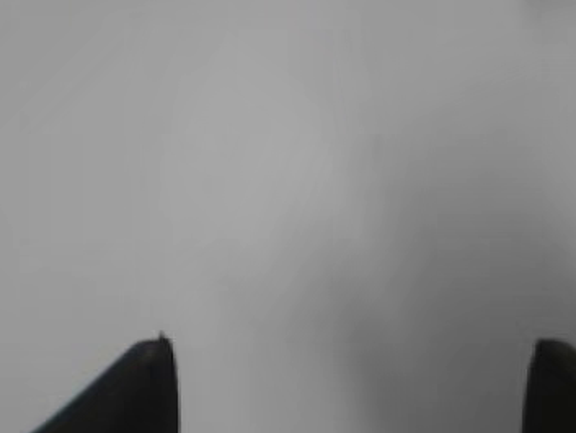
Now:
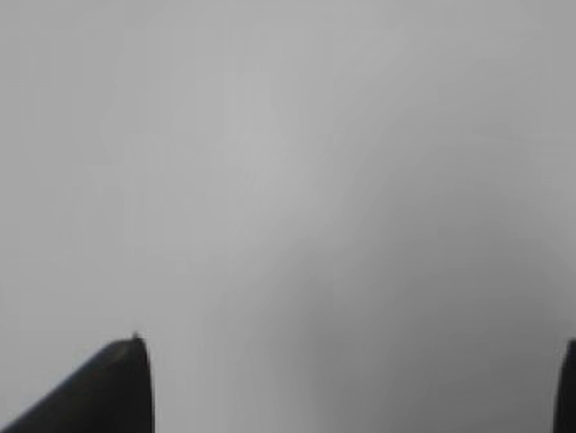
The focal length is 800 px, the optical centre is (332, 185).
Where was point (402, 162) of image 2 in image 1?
[394, 319]
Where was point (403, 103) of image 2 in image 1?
[388, 259]
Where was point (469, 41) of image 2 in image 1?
[446, 188]
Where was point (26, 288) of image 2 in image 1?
out of view
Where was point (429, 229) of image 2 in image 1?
[430, 384]
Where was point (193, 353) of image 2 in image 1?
out of view
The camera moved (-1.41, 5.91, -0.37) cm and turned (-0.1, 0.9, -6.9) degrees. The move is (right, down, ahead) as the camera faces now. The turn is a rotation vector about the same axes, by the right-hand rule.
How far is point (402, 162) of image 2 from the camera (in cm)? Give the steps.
Match in image 1: (394, 319)
Lens distortion: small
Corrected for the turn = (394, 319) rotated by (0.1, -0.9, 6.9) degrees = (365, 323)
Disparity in y = 323 - 162 = 161 px
Pixels from centre = 323 - 185 = 138 px
Depth = (focal length · move down - pixels from centre · move ahead) / disparity = (800 · 5.91 - 138 · (-0.37)) / 161 = (4728 - (-51.06)) / 161 = 4779.06 / 161 = 29.7 cm
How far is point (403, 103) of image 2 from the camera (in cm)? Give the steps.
Match in image 1: (388, 259)
Lens distortion: small
Corrected for the turn = (388, 259) rotated by (0.1, -0.9, 6.9) degrees = (366, 263)
Disparity in y = 263 - 103 = 160 px
Pixels from centre = 263 - 185 = 78 px
Depth = (focal length · move down - pixels from centre · move ahead) / disparity = (800 · 5.91 - 78 · (-0.37)) / 160 = (4728 - (-28.86)) / 160 = 4756.86 / 160 = 29.7 cm
